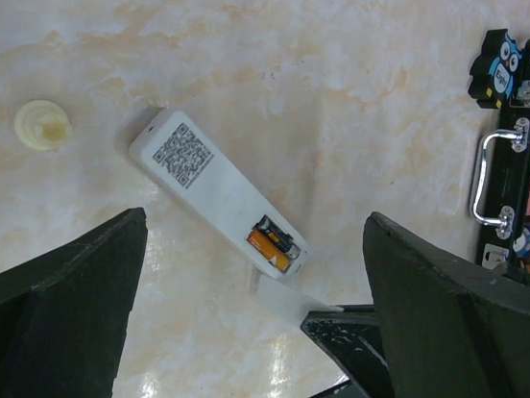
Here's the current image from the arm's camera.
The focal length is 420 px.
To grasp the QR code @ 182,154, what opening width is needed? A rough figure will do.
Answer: about 3 centimetres
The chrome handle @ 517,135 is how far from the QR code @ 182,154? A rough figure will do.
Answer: about 38 centimetres
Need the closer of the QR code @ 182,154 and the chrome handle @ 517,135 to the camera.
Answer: the QR code
